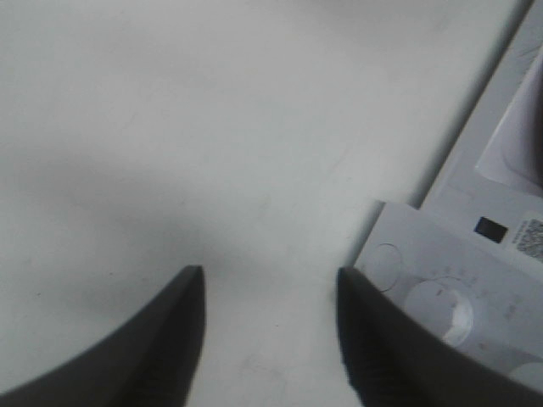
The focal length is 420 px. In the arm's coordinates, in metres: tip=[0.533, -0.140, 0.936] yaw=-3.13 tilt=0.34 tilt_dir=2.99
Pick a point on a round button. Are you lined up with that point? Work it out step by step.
Round button: pixel (383, 264)
Going straight down, the gripper lands at: (174, 129)
Gap right in the image ≈ 0.146 m
Gap up in the image ≈ -0.109 m
Image right, in the arm's axes = (cos(yaw), sin(yaw)) = (cos(-3.13), sin(-3.13)) = (-1.000, -0.012)
Image up, in the arm's axes = (-sin(yaw), cos(yaw)) = (0.012, -1.000)
Move = gap right · image right + gap up · image up = 0.146 · (-1.000, -0.012) + (-0.109) · (0.012, -1.000) = (-0.147, 0.107) m
New position = tip + move = (0.533, -0.140) + (-0.147, 0.107) = (0.386, -0.033) m
Length of the move = √((-0.147)² + 0.107²) = 0.182 m
Lined up (within 0.02 m)? 0.182 ≥ 0.02, so no
